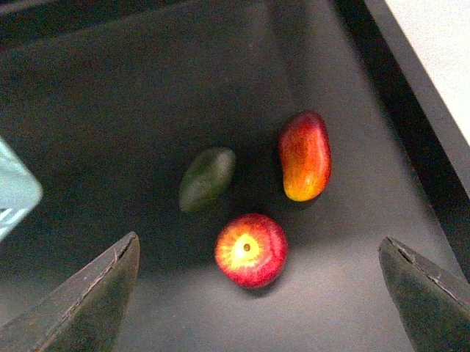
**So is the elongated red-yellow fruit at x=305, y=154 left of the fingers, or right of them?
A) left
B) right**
B

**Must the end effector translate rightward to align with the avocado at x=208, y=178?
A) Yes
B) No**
B

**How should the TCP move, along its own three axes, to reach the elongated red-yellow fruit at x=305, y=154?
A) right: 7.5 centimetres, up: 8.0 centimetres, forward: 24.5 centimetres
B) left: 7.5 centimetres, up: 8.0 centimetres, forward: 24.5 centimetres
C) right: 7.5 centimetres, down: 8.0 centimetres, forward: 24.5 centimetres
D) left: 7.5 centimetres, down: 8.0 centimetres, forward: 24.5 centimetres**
C

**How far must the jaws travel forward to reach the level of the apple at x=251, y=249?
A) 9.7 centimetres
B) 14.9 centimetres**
B

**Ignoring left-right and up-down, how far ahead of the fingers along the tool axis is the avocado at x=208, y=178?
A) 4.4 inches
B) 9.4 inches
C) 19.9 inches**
B

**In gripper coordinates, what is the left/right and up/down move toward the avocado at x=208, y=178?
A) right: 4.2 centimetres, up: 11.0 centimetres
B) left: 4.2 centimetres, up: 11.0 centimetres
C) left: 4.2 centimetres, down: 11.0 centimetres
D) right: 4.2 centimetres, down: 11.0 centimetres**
C

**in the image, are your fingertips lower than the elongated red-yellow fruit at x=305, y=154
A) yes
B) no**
A

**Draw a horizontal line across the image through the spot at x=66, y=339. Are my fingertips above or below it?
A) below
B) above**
B

